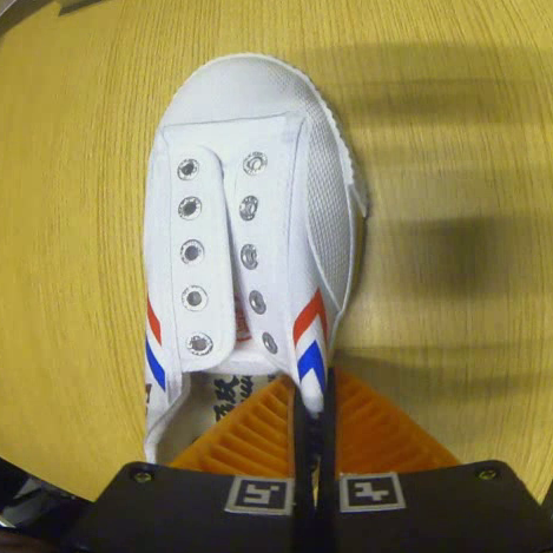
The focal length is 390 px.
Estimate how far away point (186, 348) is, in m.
0.129
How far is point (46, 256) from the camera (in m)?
0.211
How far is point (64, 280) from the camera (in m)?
0.207
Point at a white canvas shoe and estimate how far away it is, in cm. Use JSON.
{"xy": [255, 209], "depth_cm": 13.5}
